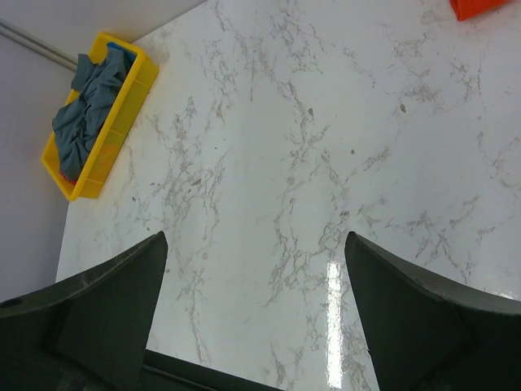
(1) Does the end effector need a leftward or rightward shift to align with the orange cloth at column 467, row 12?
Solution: Right, as far as I can tell.
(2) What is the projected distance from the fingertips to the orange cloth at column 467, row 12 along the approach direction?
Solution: Looks like 30.7 centimeters.
